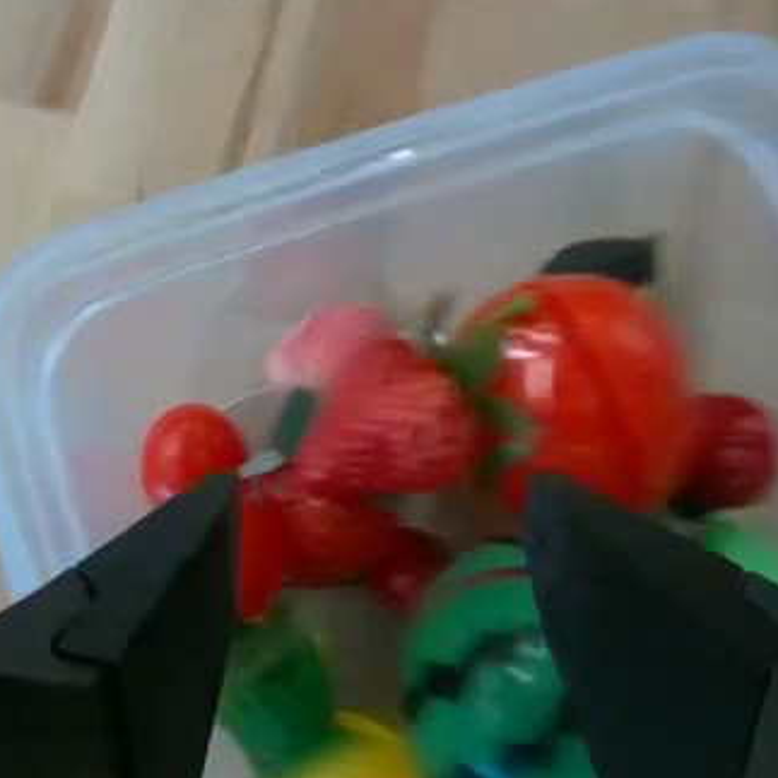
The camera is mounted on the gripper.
After turning the printed photo 180 degrees, which side of the strawberry seen at (393, 439) is the big red tomato seen at (591, 372) on, left or right?
=> left
Going to the big red tomato seen at (591, 372) after the strawberry seen at (393, 439), would the gripper head left or right?
=> right
